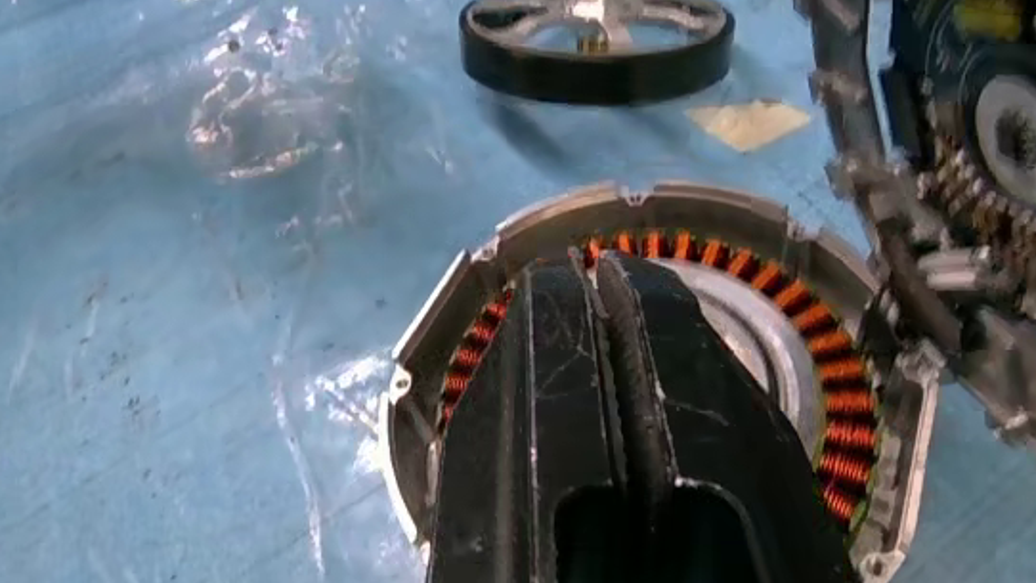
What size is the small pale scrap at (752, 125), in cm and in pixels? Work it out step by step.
True size ≈ 2.9 cm
Endpoints: (704, 131), (809, 119)
Apparent size = √((809 - 704)² + (131 - 119)²) = 106 px
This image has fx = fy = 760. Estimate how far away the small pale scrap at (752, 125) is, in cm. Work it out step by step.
Depth = focal length × true size / apparent size = 760 × 2.9 / 106 = 20.8 cm
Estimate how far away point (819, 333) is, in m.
0.14
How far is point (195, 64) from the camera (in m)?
0.32
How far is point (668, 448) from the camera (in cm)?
6.2
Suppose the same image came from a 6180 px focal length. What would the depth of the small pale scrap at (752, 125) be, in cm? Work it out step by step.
Depth = focal length × true size / apparent size = 6180 × 2.9 / 106 = 169.1 cm
